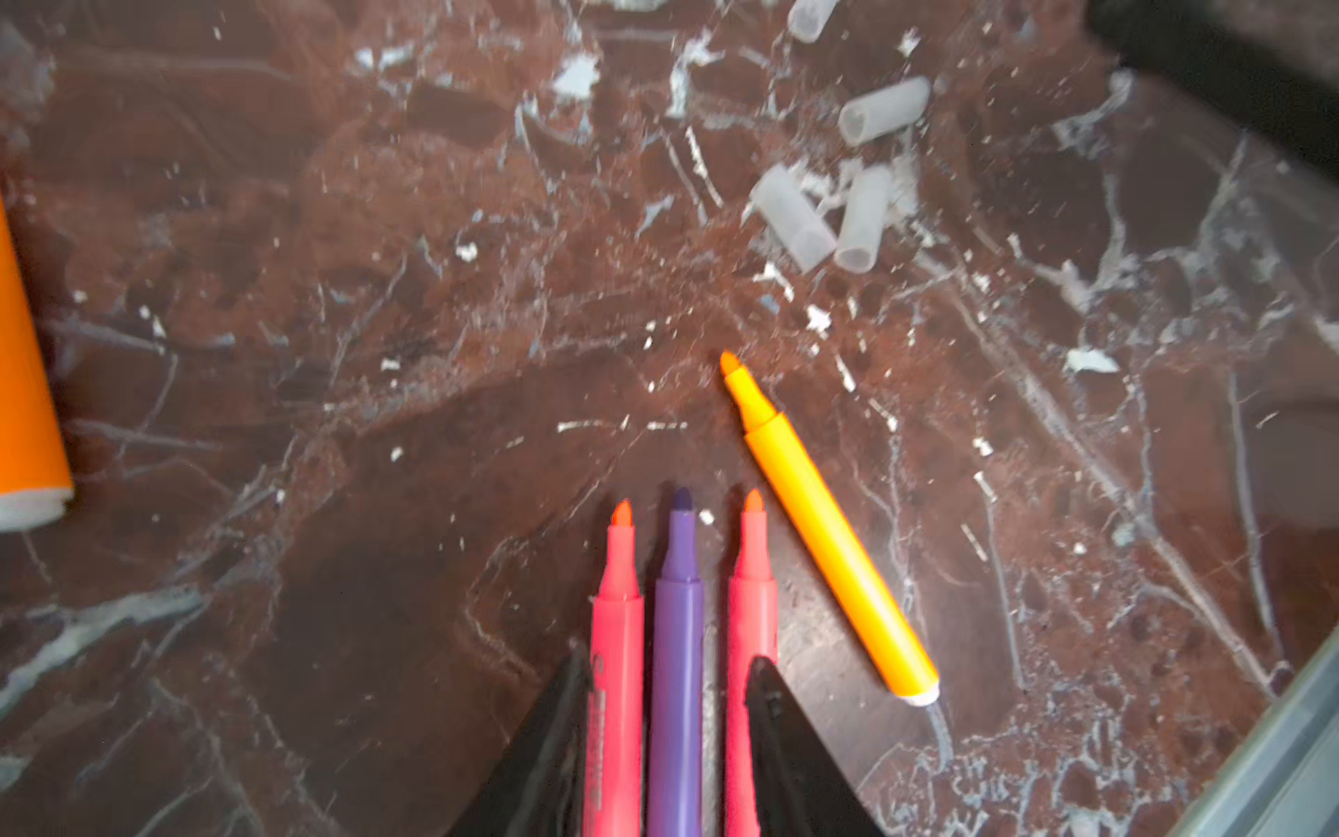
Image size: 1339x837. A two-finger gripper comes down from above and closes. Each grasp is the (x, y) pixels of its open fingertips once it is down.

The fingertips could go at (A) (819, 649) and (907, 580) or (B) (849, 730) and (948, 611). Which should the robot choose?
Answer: A

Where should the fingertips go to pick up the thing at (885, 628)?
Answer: [[801, 588], [861, 531]]

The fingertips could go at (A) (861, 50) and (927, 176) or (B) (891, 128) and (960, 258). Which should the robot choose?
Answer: A

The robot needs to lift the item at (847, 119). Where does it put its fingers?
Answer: [[812, 135], [945, 116]]

